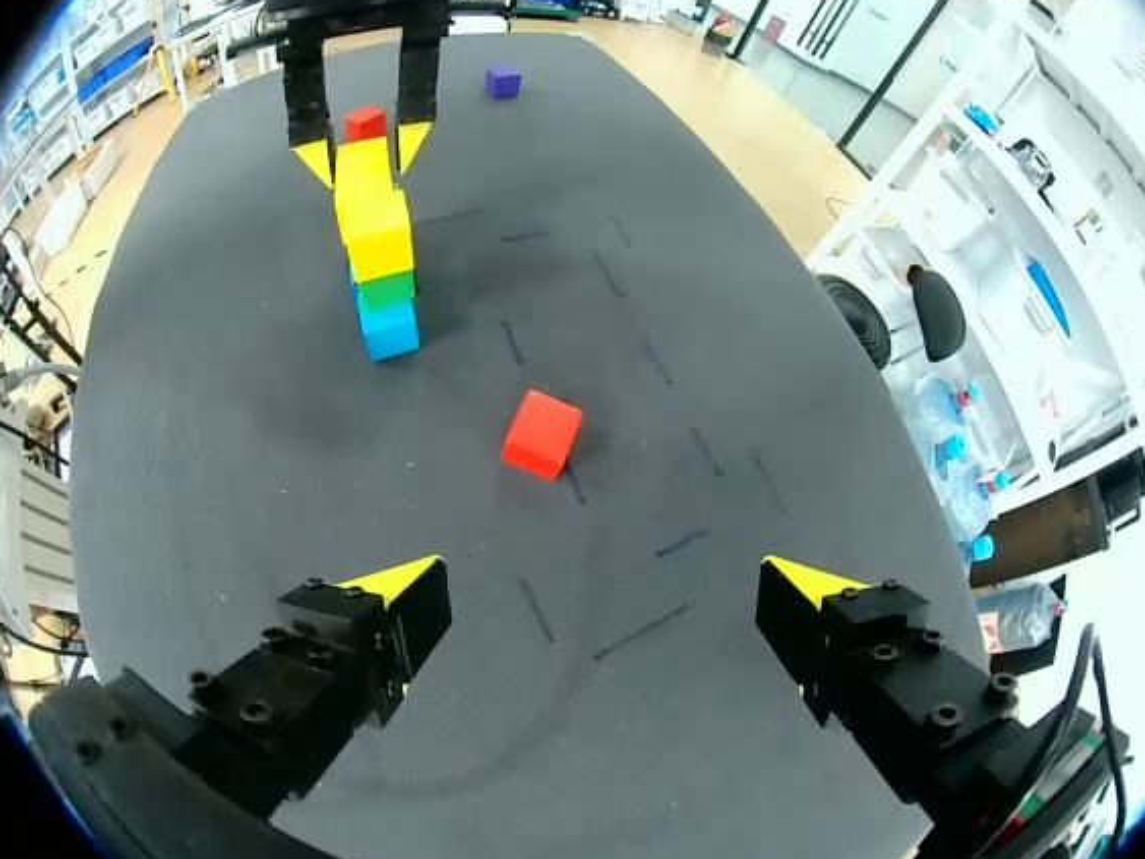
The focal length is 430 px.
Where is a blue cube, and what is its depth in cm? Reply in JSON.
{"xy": [391, 334], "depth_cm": 20.8}
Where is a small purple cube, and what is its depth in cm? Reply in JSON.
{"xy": [505, 80], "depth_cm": 35.3}
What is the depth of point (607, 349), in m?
0.269
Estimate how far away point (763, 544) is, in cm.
24.3
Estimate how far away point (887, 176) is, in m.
1.011
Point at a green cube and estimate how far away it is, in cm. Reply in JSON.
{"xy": [391, 290], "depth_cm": 18.7}
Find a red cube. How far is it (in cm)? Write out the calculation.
Position in the image: (539, 438)
Edge pixels: (512, 422), (570, 447)
Span in the image = sqrt((570 - 512)**2 + (447 - 422)**2) = 63 px
Real span ~ 3.0 cm
Distance = focal length * real span / span in the image = 430 * 3.0 / 63 = 20.5 cm
